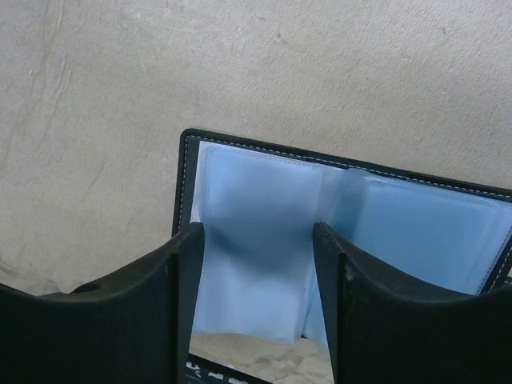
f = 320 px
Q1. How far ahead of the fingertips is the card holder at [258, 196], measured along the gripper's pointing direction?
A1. 1.0 cm.

